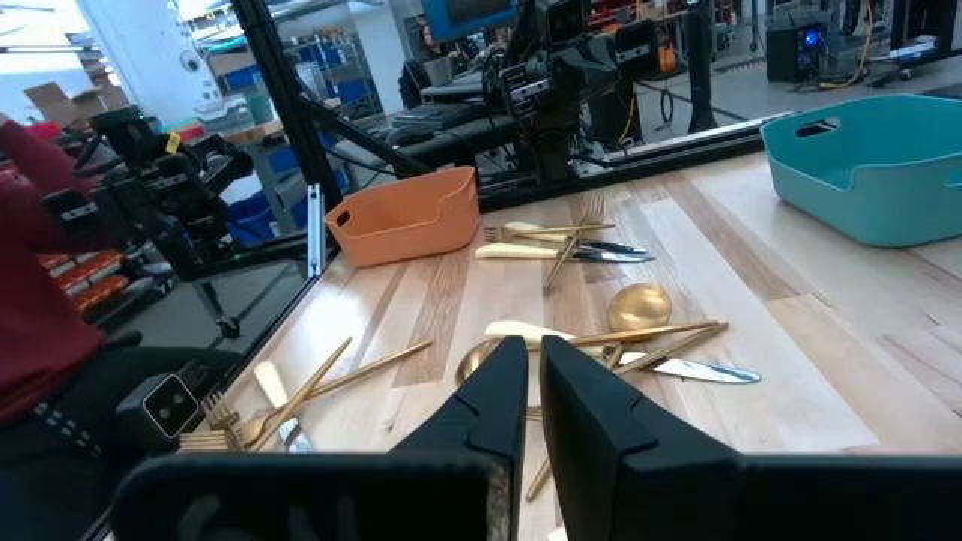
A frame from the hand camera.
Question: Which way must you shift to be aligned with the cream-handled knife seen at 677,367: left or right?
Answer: right

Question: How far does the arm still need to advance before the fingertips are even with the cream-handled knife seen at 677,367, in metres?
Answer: 0.206 metres

